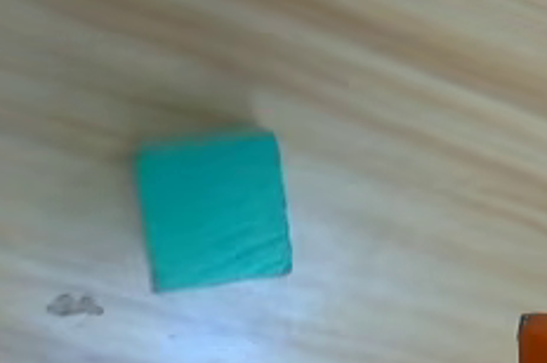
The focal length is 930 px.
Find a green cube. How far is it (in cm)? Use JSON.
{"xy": [211, 189], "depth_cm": 25.5}
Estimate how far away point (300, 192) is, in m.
0.298
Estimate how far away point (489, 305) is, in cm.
31.2
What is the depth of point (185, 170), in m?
0.254
